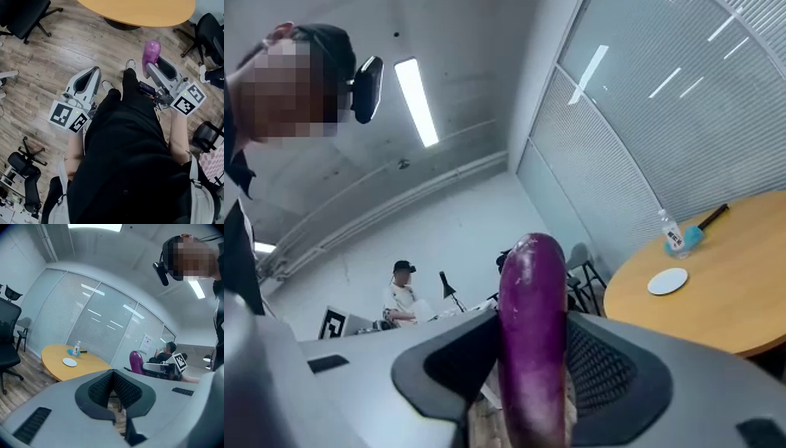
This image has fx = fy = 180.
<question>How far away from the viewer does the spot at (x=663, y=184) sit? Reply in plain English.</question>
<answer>Looks like 0.96 m.</answer>
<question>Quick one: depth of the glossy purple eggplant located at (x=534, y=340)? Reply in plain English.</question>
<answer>0.09 m from the camera.</answer>
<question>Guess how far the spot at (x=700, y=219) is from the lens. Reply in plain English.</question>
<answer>Depth: 0.67 m.</answer>
